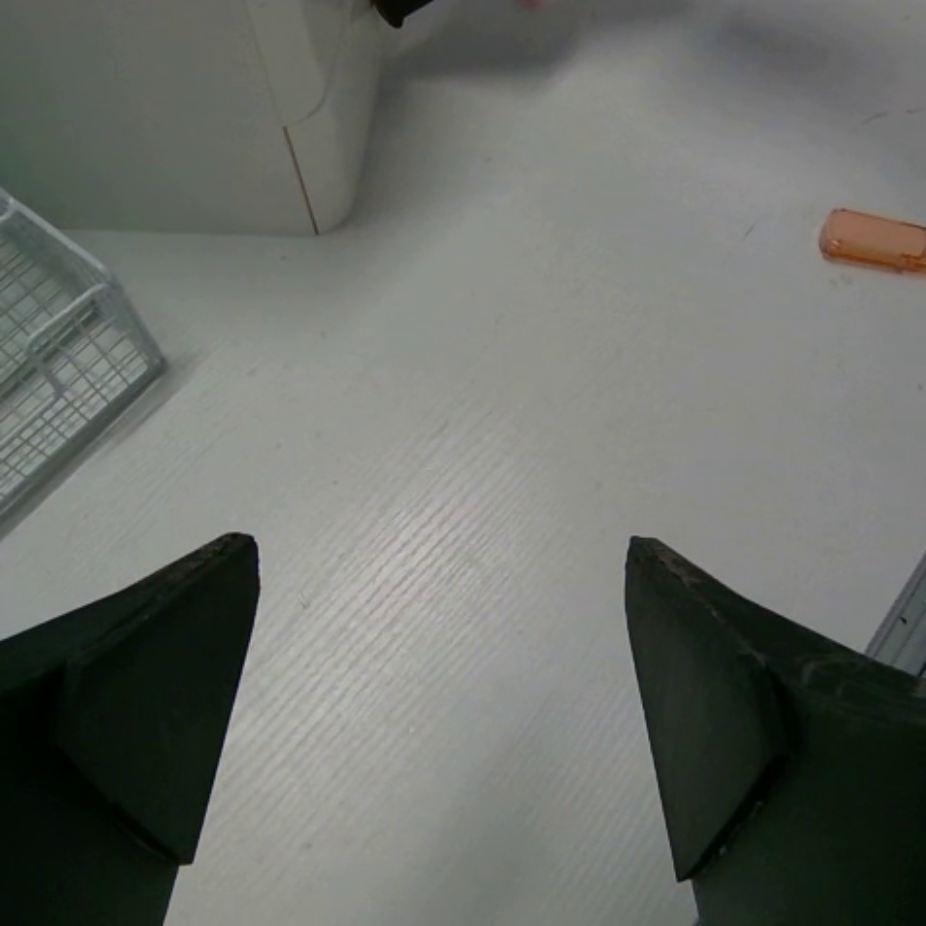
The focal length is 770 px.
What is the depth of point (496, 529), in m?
0.349
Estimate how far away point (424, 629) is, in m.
0.332
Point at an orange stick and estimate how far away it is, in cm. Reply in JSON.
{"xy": [907, 247], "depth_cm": 38.7}
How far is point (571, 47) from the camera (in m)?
0.464
